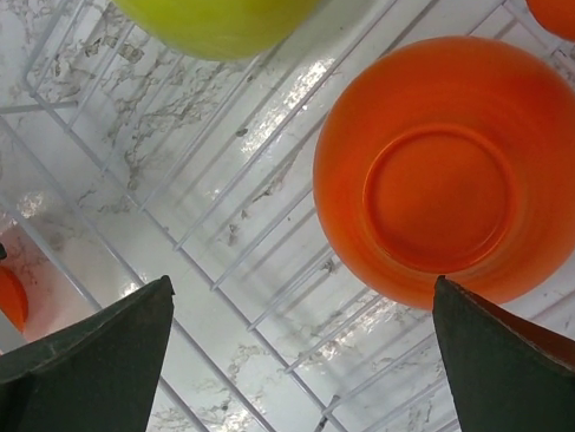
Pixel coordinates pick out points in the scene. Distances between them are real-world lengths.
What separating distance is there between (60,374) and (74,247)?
24.4cm

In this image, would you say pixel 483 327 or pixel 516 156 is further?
pixel 516 156

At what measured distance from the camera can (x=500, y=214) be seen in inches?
5.53

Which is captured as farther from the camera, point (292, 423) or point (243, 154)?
point (292, 423)

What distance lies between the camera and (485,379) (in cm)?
10.5

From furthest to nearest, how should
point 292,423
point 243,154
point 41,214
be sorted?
point 41,214
point 292,423
point 243,154

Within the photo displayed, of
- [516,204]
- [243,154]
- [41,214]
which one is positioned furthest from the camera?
[41,214]

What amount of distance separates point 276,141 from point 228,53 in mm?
56

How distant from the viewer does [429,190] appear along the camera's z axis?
0.148 meters

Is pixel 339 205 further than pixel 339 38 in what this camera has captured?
No

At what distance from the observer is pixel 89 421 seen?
0.309 ft

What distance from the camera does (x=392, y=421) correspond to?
0.250 meters

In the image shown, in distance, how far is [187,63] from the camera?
25.4cm

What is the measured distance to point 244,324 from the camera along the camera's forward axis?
0.271 m

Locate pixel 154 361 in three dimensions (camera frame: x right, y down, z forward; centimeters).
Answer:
(-3.8, 4.2, 13.3)

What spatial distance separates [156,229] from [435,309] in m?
0.186

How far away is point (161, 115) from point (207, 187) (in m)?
0.049

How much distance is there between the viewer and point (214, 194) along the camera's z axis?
0.263 meters

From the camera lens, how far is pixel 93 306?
302 mm

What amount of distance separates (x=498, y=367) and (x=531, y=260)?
0.200 ft

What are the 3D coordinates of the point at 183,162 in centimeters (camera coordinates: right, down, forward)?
(-5.9, -3.0, 26.6)

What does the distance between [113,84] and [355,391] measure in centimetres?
22.2

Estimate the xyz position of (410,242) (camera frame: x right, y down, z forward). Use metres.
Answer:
(0.041, 0.009, 0.152)
